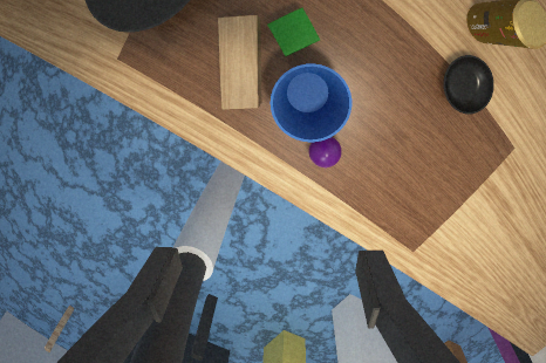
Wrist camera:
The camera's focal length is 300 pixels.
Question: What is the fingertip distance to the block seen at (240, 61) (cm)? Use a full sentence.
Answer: The block seen at (240, 61) lies roughly 31.2 centimetres from the fingertips.

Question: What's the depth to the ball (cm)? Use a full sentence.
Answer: The distance between the lens and the ball is 40.2 centimetres.

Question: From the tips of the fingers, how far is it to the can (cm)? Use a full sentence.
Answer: The can is located 38.4 centimetres from the end effector's fingertips.

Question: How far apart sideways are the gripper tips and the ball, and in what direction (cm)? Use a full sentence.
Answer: Measured left/right from the fingertips, the ball sits 5.2 centimetres right.

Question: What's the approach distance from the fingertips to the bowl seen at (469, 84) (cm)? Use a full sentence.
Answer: Depth-wise, along the approach, the bowl seen at (469, 84) lies in front of the fingers by 34.3 centimetres.

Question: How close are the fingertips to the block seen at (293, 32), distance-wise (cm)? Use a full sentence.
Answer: The Euclidean distance from the gripper fingertips to the block seen at (293, 32) is 31.5 centimetres.

